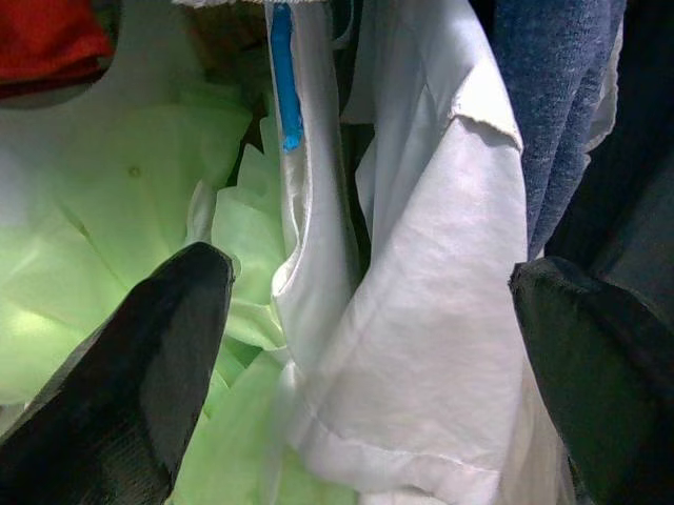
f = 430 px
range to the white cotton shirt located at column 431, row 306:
0.135 metres
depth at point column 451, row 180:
0.125 metres
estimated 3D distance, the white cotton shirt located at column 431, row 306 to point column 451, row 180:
0.040 metres
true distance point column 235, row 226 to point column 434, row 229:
0.161 metres
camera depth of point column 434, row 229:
0.128 metres
